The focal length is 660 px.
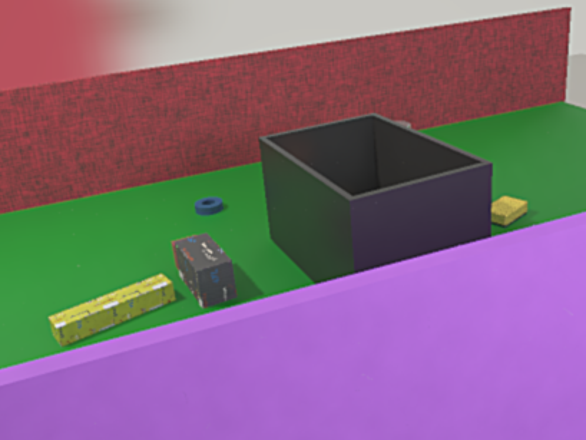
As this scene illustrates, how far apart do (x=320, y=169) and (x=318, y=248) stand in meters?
0.272

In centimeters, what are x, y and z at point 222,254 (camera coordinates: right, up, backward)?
(-12.2, -6.0, -116.7)

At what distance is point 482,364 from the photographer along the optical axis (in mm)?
615

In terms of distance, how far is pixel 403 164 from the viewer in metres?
1.291

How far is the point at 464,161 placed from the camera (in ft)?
3.603

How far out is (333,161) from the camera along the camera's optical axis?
135.9cm

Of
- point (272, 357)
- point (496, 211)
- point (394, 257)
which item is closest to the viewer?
point (272, 357)

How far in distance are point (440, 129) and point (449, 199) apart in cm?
95.0

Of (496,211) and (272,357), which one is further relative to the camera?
(496,211)

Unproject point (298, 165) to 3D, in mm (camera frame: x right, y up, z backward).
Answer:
(10, 92, -1120)

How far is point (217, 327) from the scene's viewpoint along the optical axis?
50.4 cm

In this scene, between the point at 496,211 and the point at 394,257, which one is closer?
the point at 394,257

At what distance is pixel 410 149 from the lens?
1.253m

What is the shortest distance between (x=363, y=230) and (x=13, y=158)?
1.000 meters

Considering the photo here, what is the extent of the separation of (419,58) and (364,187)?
63.4 cm

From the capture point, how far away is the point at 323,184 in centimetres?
104.1

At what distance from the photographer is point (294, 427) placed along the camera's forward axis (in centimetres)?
56.5

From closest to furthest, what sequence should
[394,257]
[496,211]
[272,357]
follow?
[272,357]
[394,257]
[496,211]

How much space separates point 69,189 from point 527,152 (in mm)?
1174

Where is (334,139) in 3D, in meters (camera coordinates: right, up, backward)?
(0.085, 0.164, -1.343)

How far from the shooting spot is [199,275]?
3.697ft

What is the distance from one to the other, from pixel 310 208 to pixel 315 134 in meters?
0.253
